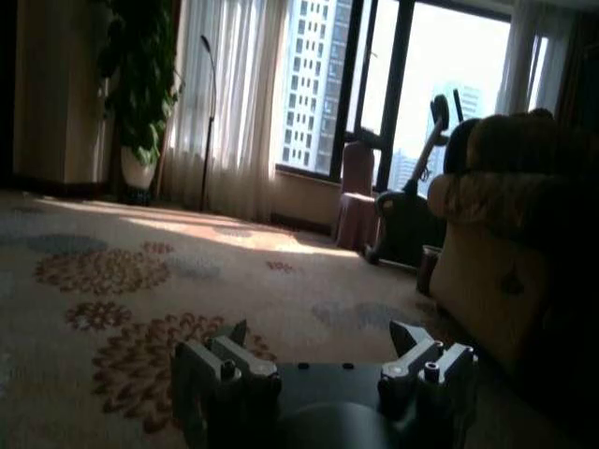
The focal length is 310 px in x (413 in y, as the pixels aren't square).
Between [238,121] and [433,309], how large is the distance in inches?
103.21

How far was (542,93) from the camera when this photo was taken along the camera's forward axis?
3.481 metres

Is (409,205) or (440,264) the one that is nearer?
(440,264)

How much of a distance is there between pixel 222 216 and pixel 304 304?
2.050 meters

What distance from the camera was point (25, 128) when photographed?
8.654 ft

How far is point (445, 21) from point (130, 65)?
136.61 inches

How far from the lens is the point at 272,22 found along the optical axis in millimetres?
3431

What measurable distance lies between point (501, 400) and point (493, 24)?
370.2cm

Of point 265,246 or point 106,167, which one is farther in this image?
point 106,167

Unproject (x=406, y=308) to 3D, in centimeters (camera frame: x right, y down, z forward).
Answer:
(64.4, 38.2, 185.9)

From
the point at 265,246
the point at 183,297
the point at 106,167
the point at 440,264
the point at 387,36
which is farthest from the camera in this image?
the point at 387,36

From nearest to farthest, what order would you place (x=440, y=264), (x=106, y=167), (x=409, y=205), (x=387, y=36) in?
(x=440, y=264), (x=409, y=205), (x=106, y=167), (x=387, y=36)

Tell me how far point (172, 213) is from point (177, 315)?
1.947 meters

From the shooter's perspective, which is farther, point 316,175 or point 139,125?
point 316,175

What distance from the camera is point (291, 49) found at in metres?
3.680

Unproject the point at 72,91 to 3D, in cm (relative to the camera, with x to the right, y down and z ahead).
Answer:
(-202.4, -88.7, 265.0)

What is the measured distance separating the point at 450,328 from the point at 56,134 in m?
3.307

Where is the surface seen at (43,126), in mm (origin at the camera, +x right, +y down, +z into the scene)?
(-2265, -648, 2635)

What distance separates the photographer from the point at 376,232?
3.147 metres

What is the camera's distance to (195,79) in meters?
3.524

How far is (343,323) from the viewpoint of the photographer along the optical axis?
1467 millimetres

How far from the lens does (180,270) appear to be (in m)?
1.662

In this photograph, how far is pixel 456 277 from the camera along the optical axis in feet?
5.602
